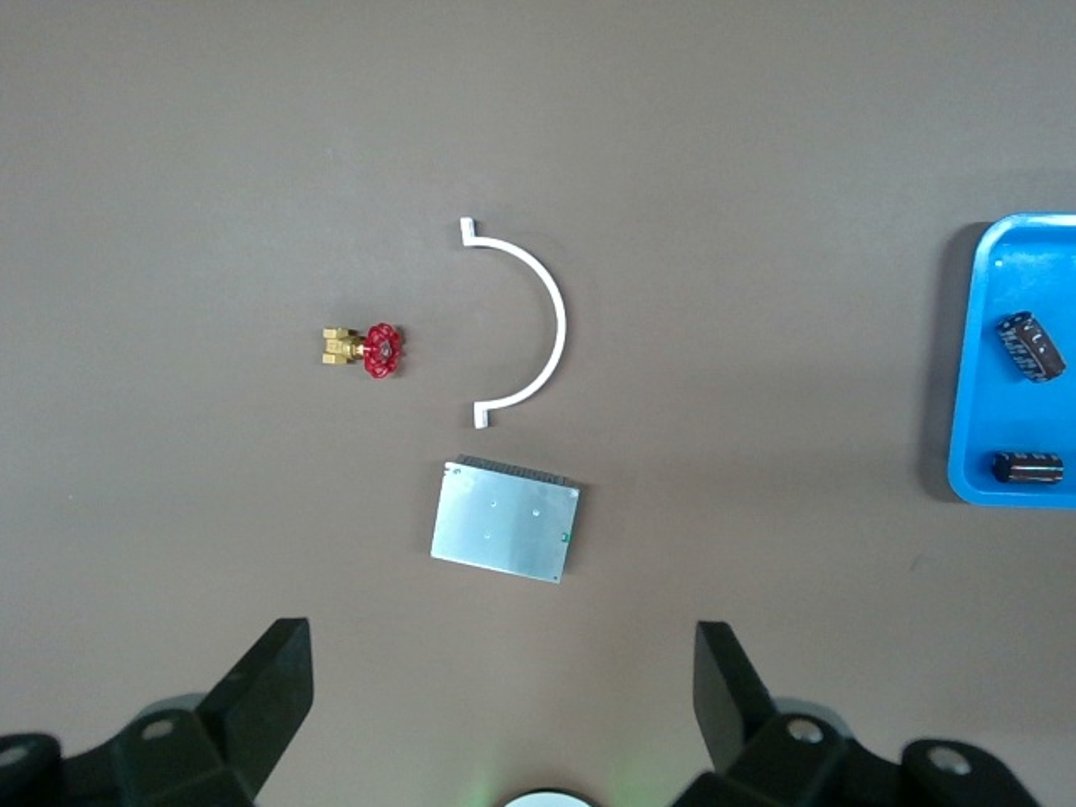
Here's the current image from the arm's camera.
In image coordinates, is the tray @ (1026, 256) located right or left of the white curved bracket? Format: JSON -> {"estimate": "right"}
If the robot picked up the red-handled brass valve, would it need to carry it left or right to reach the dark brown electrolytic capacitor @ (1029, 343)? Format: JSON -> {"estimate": "right"}
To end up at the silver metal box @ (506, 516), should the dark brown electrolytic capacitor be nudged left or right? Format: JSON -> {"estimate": "left"}
